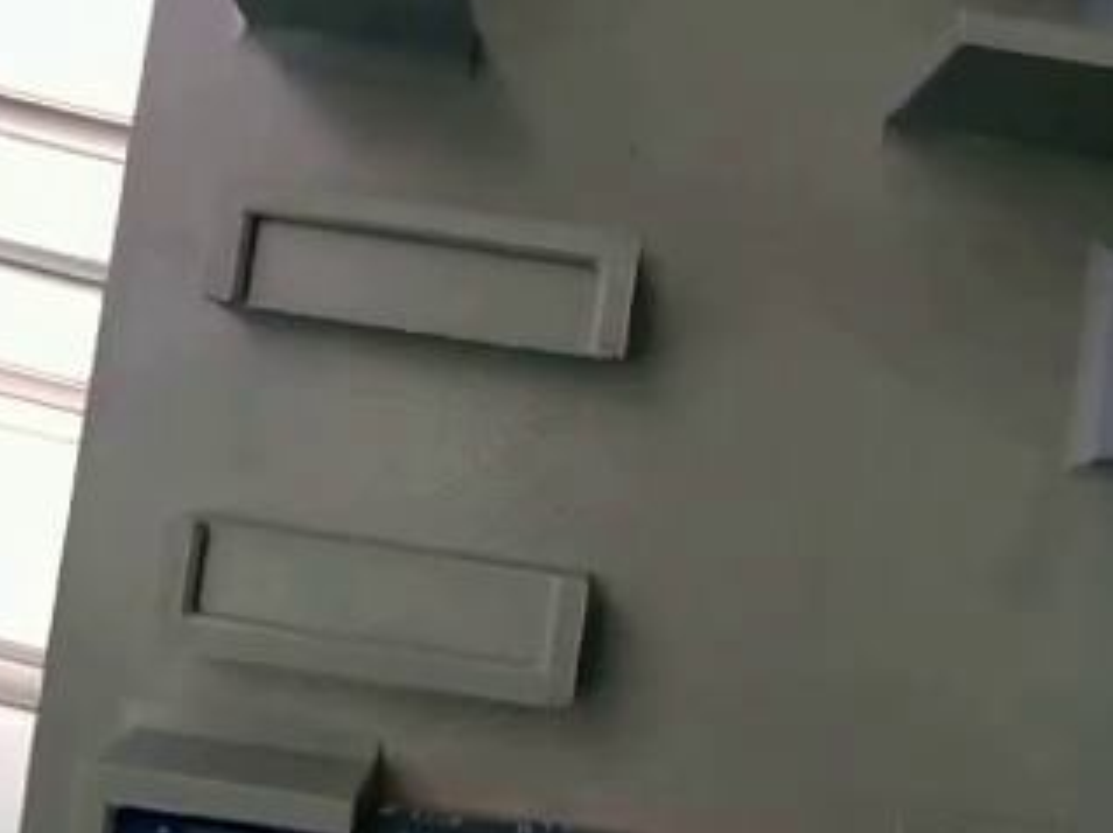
Roughly how long would you say the slotted grey block at (453, 274) is? Report lengths in inches. Number only.
Answer:
2.2
Let's figure out how wide the slotted grey block at (453, 274) is. Report lengths in inches. Number only.
Answer:
0.7
Could you estimate how far the slotted grey block at (453, 274) is from the camera? Report lengths in inches. Number only.
Answer:
7.5
